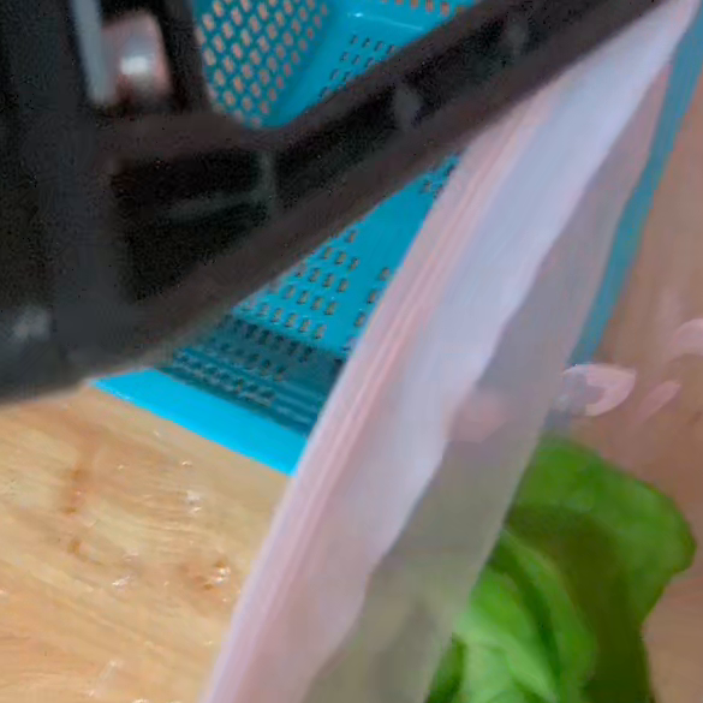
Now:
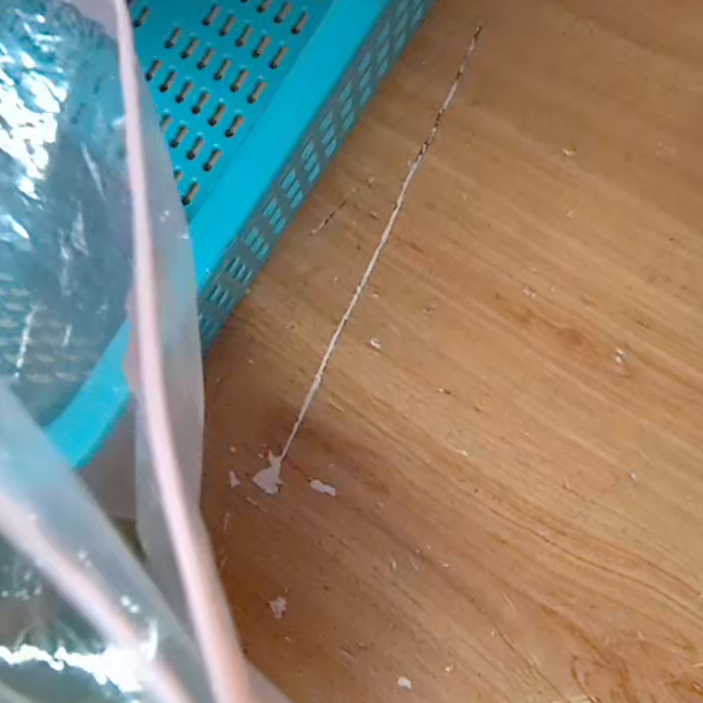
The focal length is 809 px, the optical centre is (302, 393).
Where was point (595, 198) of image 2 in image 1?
out of view
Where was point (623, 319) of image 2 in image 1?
out of view
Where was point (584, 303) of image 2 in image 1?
out of view
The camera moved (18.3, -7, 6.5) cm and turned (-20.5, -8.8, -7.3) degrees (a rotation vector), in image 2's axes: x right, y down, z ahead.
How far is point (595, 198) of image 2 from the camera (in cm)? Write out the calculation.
In image 1: out of view, so can't triangulate
Depth by eye ≈ 28.2 cm
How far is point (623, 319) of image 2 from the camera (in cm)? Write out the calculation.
In image 1: out of view, so can't triangulate
Depth by eye ≈ 27.4 cm
